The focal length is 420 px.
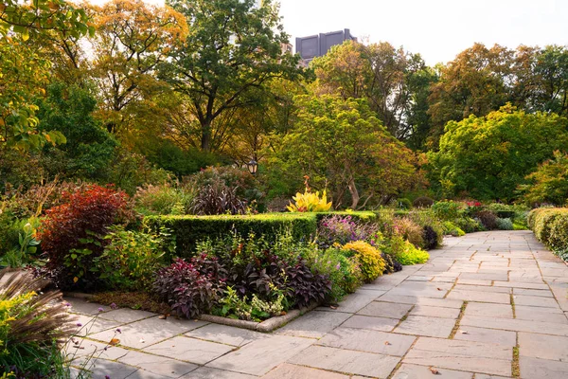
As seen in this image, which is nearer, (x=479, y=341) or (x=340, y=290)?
(x=479, y=341)

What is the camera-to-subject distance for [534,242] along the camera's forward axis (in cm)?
1244

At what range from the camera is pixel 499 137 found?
78.9ft

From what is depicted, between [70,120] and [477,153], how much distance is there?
21307 mm

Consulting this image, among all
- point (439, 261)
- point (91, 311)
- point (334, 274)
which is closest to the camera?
point (91, 311)

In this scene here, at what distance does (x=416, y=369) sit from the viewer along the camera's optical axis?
3033 millimetres

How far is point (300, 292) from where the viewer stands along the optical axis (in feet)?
15.5

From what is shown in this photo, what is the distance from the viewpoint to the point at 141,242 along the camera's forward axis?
528 centimetres

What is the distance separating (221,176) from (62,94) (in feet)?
24.4

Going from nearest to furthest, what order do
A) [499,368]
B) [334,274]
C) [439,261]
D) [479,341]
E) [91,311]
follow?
[499,368], [479,341], [91,311], [334,274], [439,261]

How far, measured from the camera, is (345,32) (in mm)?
76750

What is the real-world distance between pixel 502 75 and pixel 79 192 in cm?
2963

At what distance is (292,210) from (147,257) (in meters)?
4.52

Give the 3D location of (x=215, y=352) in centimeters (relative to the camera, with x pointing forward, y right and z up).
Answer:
(339, -56, -133)

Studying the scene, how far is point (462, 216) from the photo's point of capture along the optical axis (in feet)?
58.2

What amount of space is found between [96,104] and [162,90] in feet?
12.8

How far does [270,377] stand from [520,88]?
31.0 m

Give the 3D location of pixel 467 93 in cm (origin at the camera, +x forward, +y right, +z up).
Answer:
(2894, 1275, 669)

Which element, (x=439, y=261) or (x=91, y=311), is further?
(x=439, y=261)

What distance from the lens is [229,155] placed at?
26.4 meters

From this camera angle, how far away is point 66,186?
340 inches

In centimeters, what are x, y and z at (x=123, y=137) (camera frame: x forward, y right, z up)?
(1848, -713, 229)

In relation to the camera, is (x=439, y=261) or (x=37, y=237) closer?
(x=37, y=237)
